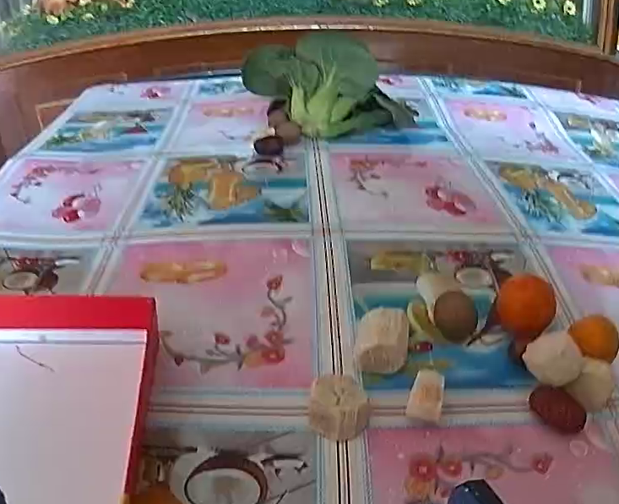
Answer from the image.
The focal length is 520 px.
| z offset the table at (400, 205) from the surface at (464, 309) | 12.1 centimetres. |
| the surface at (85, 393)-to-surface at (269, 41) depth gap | 97.3 centimetres. |
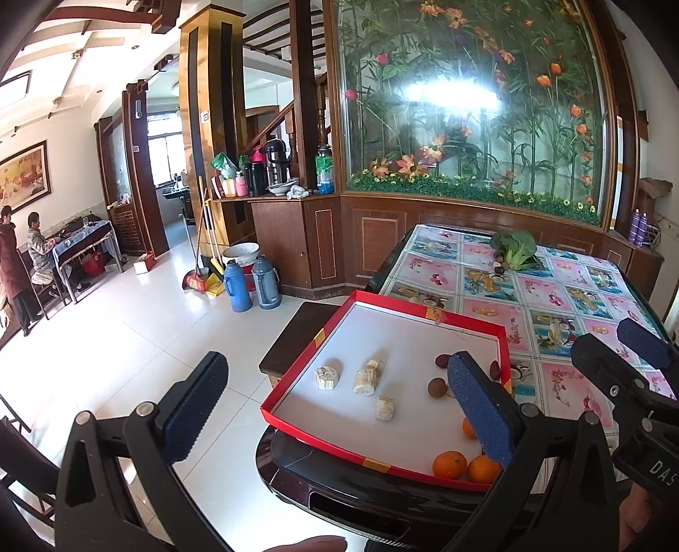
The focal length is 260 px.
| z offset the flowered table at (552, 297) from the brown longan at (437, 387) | 15.9 centimetres. |
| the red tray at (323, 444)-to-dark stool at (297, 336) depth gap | 56.6 centimetres. |
